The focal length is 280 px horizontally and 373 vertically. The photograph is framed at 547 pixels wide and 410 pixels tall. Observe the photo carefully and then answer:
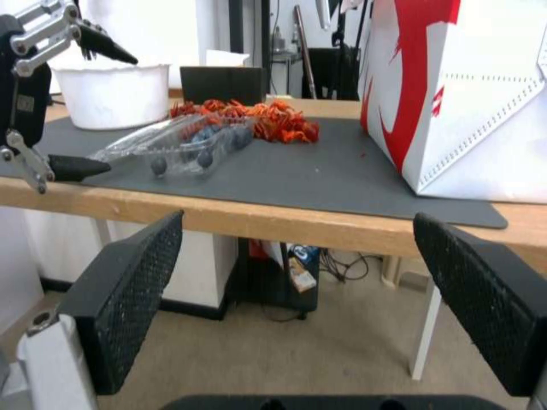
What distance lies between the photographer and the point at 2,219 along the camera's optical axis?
1.20 metres

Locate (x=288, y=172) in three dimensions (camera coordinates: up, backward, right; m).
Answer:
(0.035, -0.368, 0.018)

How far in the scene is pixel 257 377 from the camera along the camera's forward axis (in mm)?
1060

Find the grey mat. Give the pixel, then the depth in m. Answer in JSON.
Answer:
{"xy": [319, 176], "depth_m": 0.358}

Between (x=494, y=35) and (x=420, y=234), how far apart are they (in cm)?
24.1

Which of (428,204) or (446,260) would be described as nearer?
(446,260)

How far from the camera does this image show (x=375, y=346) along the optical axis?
3.804 ft

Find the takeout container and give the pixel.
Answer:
(183,145)

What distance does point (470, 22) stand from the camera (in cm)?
25.3

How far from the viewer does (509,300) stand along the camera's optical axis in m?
0.07

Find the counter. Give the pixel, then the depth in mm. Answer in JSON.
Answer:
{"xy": [296, 219], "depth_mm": 279}

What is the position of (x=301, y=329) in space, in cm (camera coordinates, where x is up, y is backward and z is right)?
(-40.3, -122.6, 12.0)

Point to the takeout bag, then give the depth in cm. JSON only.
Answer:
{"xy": [473, 96], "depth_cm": 27.1}

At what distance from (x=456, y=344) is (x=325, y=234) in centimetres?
122.0

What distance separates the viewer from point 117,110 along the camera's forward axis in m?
0.53

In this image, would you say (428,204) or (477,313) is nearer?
(477,313)

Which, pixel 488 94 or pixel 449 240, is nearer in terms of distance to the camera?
pixel 449 240

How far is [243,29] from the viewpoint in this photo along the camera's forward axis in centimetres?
110.2

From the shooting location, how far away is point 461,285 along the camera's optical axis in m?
0.09

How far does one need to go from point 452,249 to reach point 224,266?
1250 mm

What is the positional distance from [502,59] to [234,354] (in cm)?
110.5
